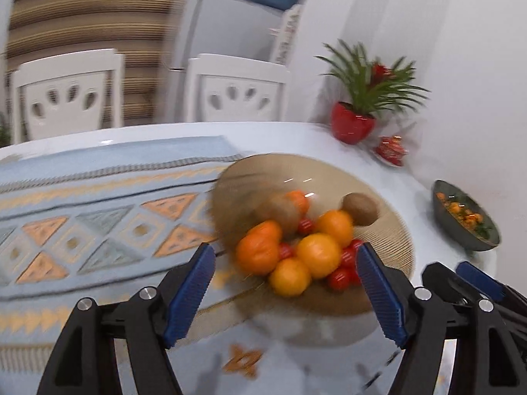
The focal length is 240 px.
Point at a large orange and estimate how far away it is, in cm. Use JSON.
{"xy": [257, 254], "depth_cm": 23.3}
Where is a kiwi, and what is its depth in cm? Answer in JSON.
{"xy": [357, 205], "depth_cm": 33.2}
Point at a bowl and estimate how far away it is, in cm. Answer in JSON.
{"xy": [458, 233], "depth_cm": 43.8}
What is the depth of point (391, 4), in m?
0.638
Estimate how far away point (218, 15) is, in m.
0.858
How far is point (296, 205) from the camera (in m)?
0.320
